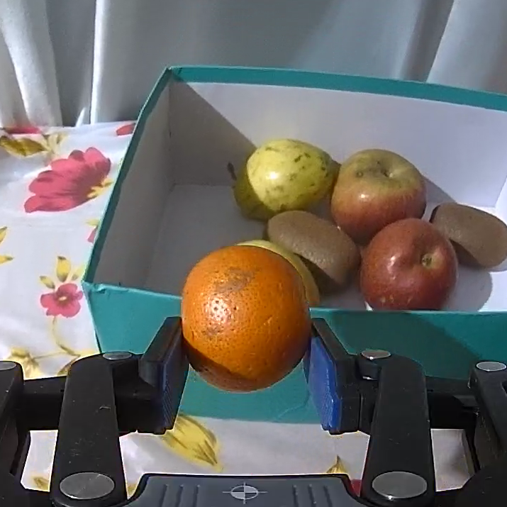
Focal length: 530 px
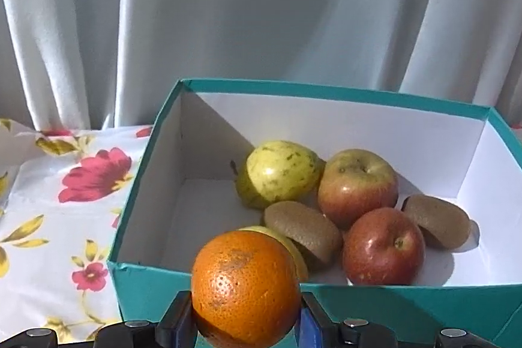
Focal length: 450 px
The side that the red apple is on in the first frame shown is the right.
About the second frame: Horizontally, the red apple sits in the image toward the right.
